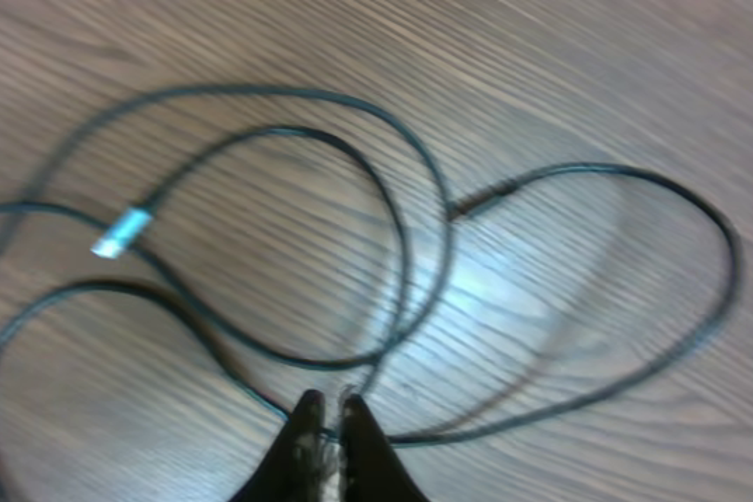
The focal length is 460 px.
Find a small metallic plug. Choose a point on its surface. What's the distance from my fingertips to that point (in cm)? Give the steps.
Where the fingertips would meet: pixel (333, 415), depth ≈ 9.5 cm
Small metallic plug: pixel (119, 236), depth ≈ 23.4 cm
Ahead = object depth − fingertip depth = 23.4 − 9.5 = 13.9 cm
Right of the fingertips ≈ -11.2 cm
Down from the fingertips ≈ -4.3 cm
Total distance = √(ahead² + right² + down²) = √(13.9² + (-11.2)² + (-4.3)²) = 18.4 cm
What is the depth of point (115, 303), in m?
0.239
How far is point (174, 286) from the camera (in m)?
0.239
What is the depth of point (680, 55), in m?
0.248
